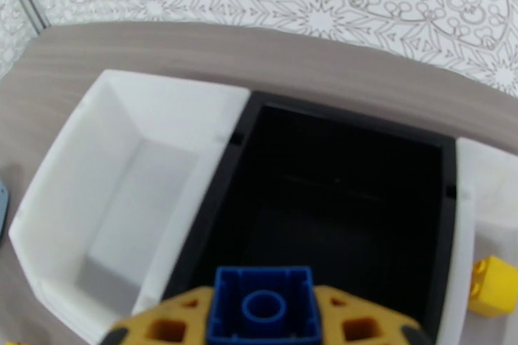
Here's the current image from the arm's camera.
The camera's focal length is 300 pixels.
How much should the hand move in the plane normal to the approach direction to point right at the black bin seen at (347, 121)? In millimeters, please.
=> 40 right, 30 up
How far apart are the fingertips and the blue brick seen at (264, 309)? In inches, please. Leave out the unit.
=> 0.2
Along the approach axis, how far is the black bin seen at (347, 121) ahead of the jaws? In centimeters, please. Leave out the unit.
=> 8.4
